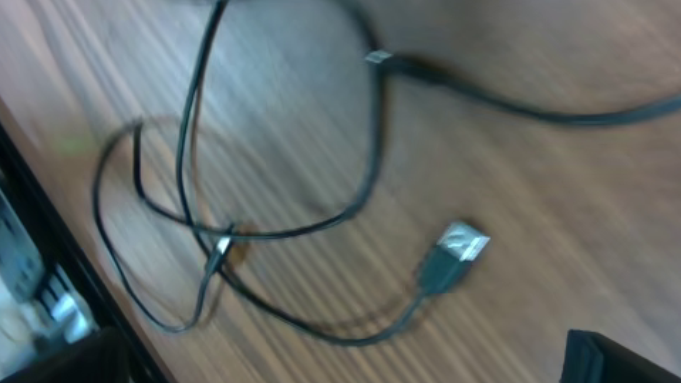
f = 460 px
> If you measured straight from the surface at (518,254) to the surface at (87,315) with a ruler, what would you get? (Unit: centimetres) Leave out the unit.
28.6
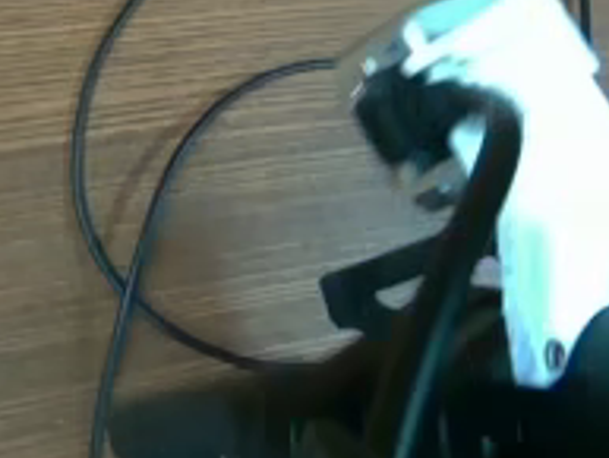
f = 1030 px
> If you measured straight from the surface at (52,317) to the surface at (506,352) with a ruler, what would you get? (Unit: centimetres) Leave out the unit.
16.1
